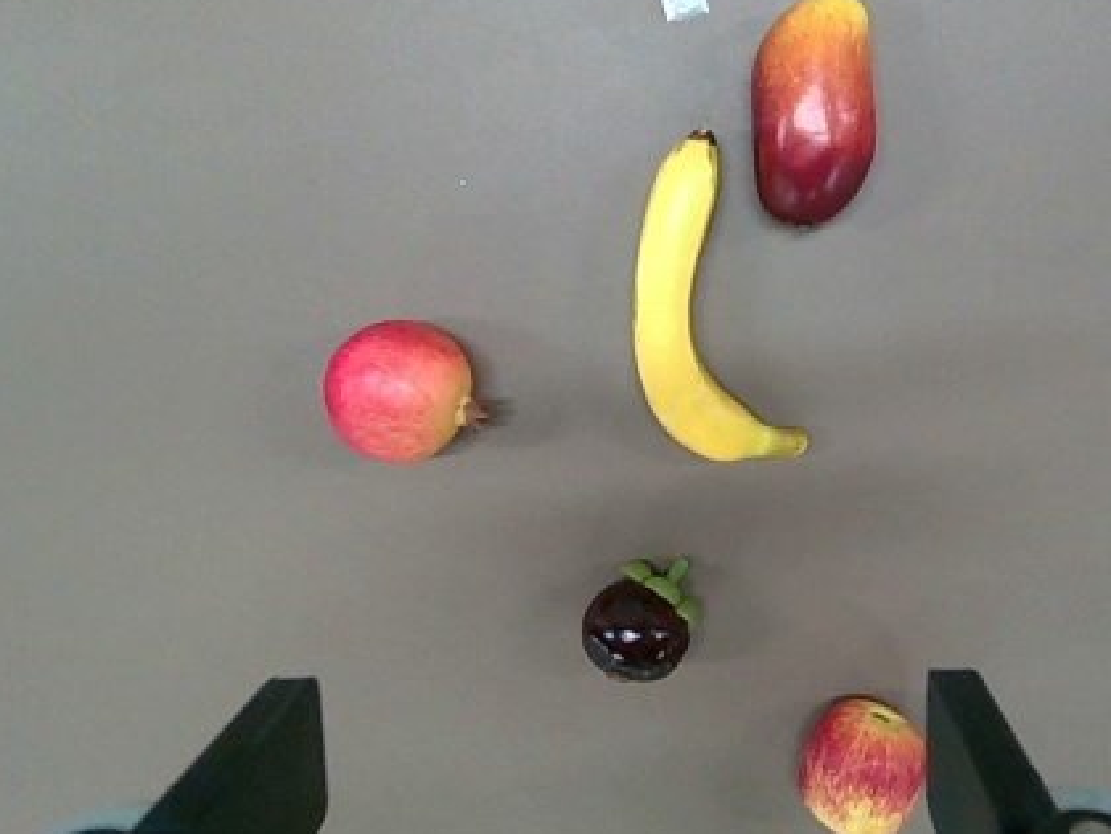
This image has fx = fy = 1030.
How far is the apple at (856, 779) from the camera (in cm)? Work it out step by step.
True size ≈ 7.5 cm
Endpoints: (830, 832), (892, 709)
Size in the image = √((892 − 830)² + (832 − 709)²) = 138 px
Distance from the camera = focal length × true size / size in the image = 1030 × 7.5 / 138 = 56.0 cm
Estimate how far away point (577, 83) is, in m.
0.571
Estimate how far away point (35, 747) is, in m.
0.641
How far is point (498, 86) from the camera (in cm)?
57.2
